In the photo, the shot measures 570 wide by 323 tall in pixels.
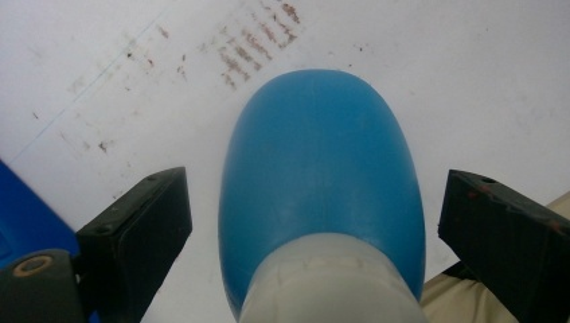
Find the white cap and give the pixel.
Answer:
(330, 283)

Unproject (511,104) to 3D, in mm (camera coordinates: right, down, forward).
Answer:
(178, -46, 228)

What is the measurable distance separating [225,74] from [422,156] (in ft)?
0.566

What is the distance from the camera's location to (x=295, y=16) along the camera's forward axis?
0.217 meters

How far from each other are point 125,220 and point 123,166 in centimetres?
20.5

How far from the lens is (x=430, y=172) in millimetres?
241

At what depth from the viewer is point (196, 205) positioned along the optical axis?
0.252 m

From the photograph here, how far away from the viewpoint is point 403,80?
22.6cm

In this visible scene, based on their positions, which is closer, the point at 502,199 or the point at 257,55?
the point at 502,199

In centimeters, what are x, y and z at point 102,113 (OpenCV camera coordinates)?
(-14.8, -3.9, 23.5)

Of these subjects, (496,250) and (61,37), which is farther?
(61,37)

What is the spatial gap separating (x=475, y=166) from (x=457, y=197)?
184 mm

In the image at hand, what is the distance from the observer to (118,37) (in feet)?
0.729

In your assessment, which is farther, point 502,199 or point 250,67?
point 250,67

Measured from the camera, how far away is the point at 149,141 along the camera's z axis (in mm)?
241

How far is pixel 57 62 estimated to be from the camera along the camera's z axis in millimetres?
226

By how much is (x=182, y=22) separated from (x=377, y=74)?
6.07 inches

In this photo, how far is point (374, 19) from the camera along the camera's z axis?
8.52 inches

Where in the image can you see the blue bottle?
[323, 182]
